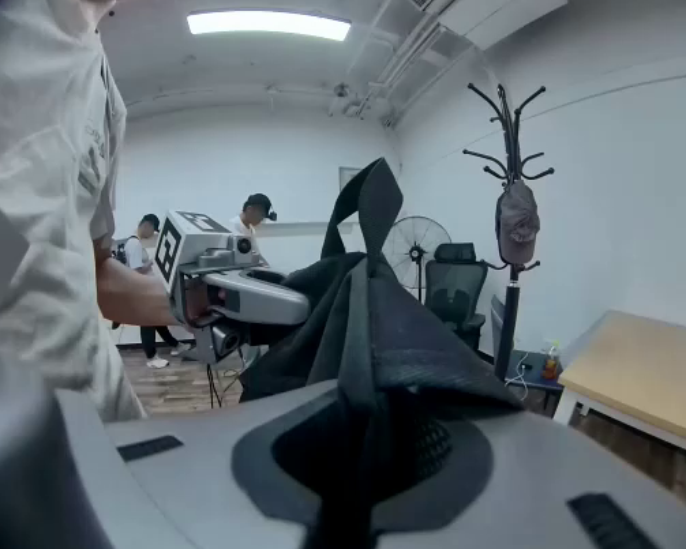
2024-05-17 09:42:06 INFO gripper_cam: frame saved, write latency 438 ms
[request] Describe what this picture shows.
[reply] A close-up gripper camera view shows dark fabric held up in a white-walled room, with a person holding a gripper device on the left, two people in the background, and a coat rack, fan, office chair and wooden table on the right.
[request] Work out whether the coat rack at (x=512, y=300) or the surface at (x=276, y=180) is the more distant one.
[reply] surface at (x=276, y=180)
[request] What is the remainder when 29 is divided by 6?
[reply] The remainder is 5, because 6 times 4 is 24 and 29 minus 24 is 5.
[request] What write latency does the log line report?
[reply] 438 ms
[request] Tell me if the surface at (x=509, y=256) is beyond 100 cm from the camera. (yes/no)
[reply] No
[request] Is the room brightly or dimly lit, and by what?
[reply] The room is brightly lit by a long white ceiling light.
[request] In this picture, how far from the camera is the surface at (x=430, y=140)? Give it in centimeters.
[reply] 206
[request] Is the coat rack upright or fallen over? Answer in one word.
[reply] Upright
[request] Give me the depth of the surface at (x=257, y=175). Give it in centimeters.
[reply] 230
